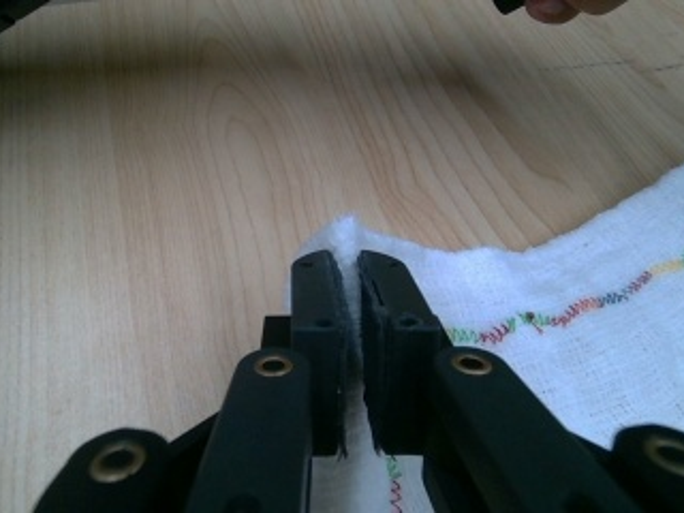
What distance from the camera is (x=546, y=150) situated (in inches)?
8.29

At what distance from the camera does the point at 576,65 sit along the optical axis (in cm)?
25.0

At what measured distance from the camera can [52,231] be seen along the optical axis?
14.3 centimetres

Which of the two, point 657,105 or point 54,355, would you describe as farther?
point 657,105

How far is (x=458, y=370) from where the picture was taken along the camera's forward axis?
0.068 meters

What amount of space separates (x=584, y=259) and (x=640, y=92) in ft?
0.414

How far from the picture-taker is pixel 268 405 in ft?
0.197

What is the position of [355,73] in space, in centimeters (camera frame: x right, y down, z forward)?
(0.6, -8.3, 21.2)

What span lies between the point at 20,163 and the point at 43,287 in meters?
0.051

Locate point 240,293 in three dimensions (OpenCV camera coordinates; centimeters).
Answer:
(-3.2, 1.2, 14.6)

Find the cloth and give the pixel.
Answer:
(345, 229)

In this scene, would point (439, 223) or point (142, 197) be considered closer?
point (142, 197)

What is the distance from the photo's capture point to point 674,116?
24.3 cm

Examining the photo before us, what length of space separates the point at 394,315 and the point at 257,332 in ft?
0.239

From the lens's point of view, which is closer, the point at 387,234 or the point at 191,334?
the point at 191,334

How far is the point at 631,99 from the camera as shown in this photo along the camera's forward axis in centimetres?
24.4

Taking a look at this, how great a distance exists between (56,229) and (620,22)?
0.316 metres

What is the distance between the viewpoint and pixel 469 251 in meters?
0.169
